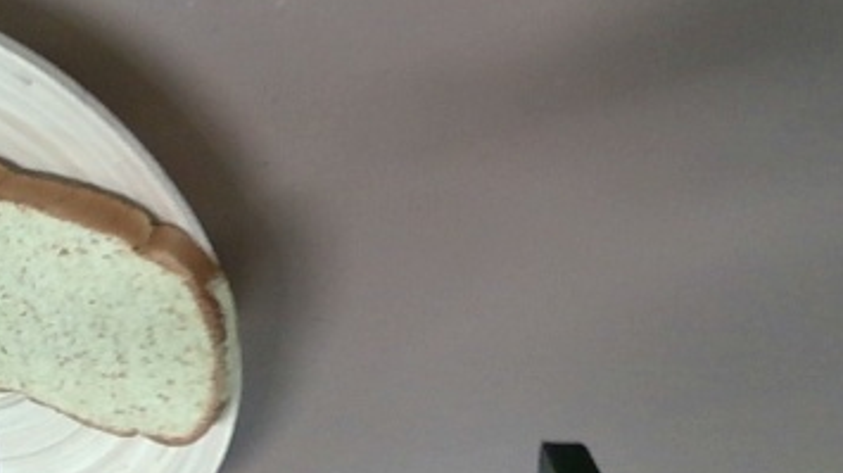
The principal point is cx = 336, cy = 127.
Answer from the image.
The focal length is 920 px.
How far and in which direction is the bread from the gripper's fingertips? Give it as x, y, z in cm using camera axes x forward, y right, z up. (19.6, -9.2, -0.9)
